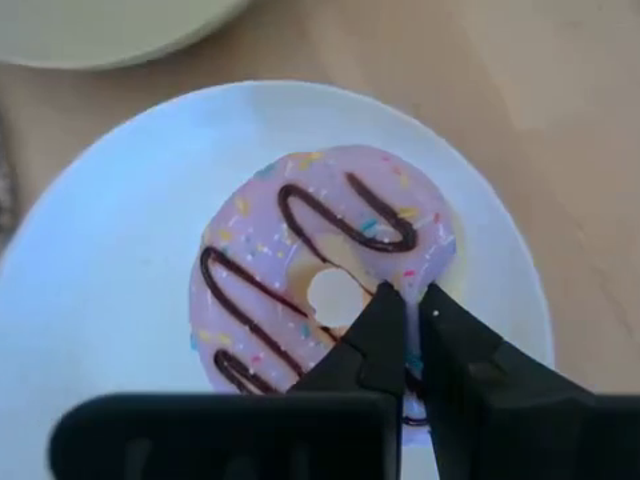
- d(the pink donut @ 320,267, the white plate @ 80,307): 102 mm
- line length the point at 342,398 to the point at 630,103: 186 mm
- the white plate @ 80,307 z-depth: 163 mm
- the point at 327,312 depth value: 109 mm
